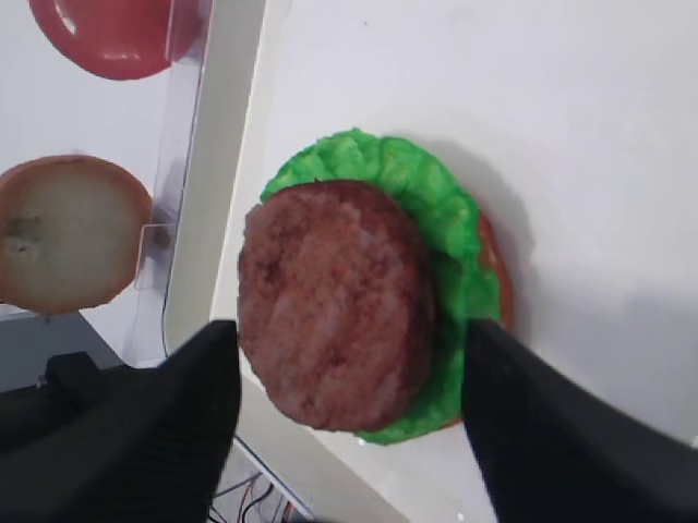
Input: what's the real distance the surface at (268,224) to the surface at (183,428)
Tell me briefly.
Output: Around 97 millimeters.
Input: What's the range from the camera to the surface at (203,490)? Tell me briefly.
Output: I'd say 98 millimeters.
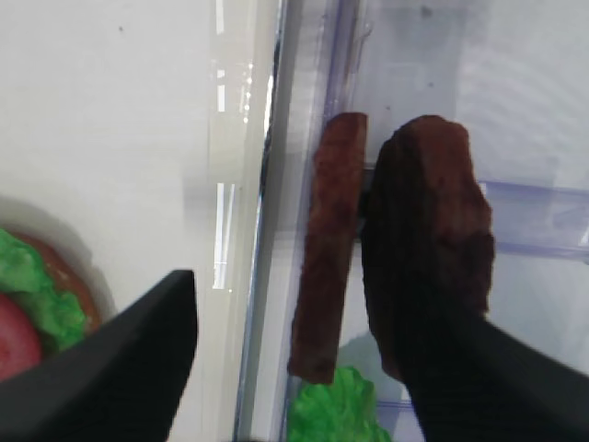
Input: what's the real distance the surface at (123,145) to the surface at (76,216)
Tell me briefly.
Output: Around 39 millimeters.
Input: What's the range from the camera to the surface at (497,331)? Tell me briefly.
Output: I'd say 87 millimeters.
